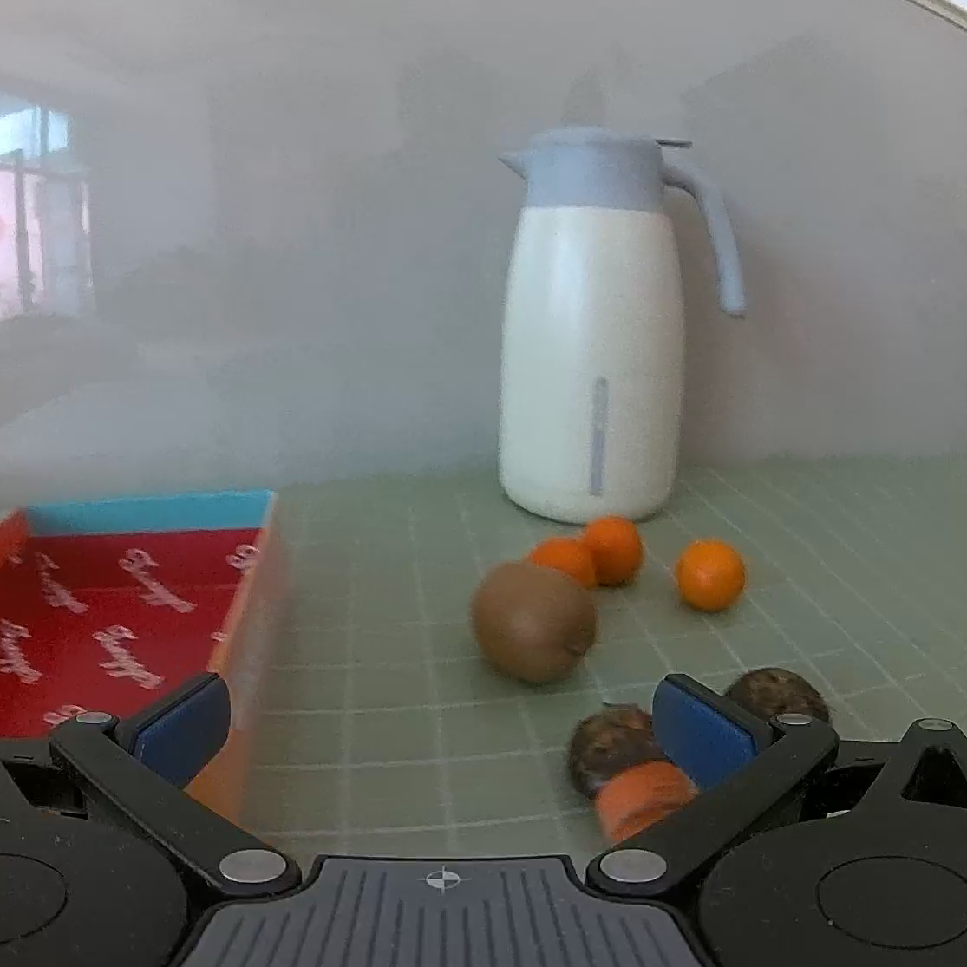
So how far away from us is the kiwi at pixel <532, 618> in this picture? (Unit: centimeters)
About 27.0 cm

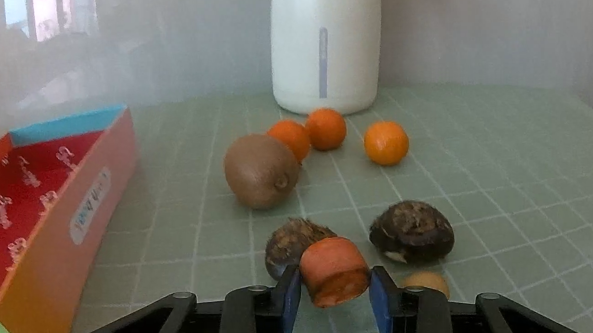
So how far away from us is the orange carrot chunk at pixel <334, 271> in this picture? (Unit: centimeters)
About 13.5 cm

